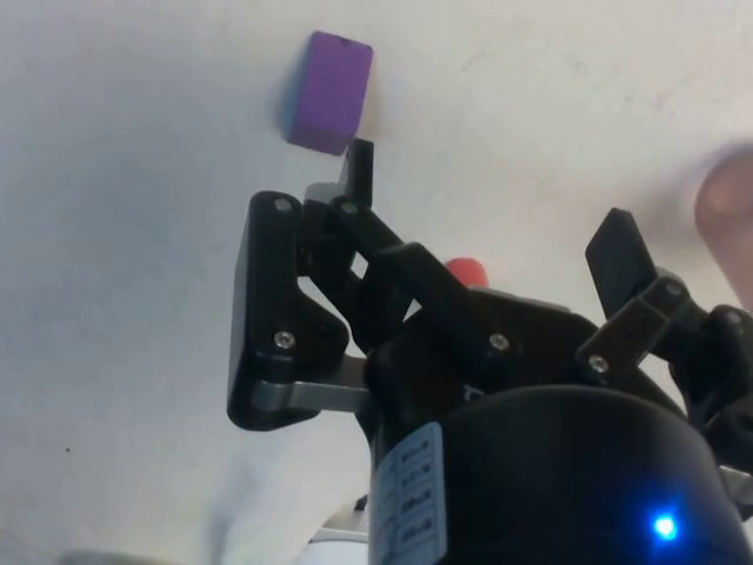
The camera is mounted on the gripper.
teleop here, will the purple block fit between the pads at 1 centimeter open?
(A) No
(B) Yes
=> (A)
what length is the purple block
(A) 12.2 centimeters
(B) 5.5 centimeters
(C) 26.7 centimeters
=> (B)
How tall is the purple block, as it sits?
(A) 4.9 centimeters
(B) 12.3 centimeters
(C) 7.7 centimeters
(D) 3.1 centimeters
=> (D)
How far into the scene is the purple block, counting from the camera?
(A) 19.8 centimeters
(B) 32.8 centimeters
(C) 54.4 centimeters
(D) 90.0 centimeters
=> (B)
